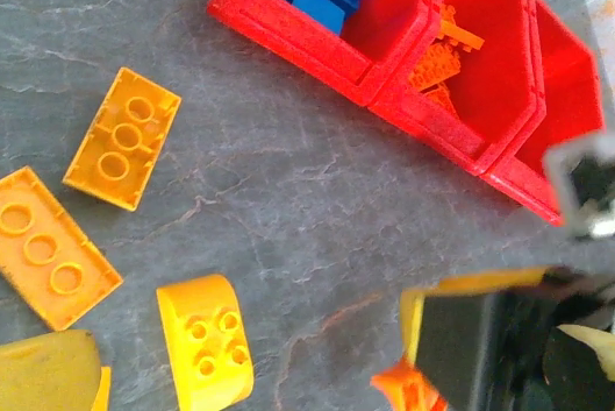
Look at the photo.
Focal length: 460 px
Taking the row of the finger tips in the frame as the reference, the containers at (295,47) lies above it.
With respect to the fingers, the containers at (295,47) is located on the left.
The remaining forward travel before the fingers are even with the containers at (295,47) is 21.5 centimetres.
